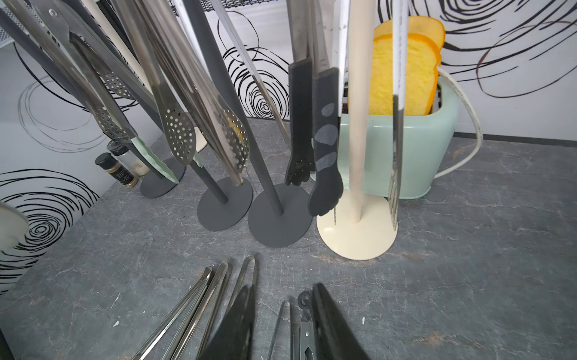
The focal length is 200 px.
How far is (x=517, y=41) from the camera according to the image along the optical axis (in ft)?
1.056

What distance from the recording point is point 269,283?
0.351 m

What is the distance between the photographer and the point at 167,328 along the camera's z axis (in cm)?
34.7

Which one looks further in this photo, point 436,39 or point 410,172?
point 410,172

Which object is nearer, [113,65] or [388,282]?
[113,65]

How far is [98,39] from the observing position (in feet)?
0.702

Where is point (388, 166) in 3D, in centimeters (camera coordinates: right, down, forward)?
(16.8, -1.8, 31.9)

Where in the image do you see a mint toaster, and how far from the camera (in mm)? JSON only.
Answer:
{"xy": [421, 149], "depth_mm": 279}

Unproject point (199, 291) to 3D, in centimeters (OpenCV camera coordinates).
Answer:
(-15.3, 19.3, 37.0)

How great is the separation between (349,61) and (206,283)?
0.393 meters

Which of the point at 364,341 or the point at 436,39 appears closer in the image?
the point at 436,39

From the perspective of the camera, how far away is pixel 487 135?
42.8 centimetres

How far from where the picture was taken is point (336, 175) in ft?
0.582

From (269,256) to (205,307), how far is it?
135 millimetres

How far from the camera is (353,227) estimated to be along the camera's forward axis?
0.366 m

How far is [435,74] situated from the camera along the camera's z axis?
25.0 centimetres

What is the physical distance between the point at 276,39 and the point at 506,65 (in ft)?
1.466

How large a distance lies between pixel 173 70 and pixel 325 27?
0.126 m
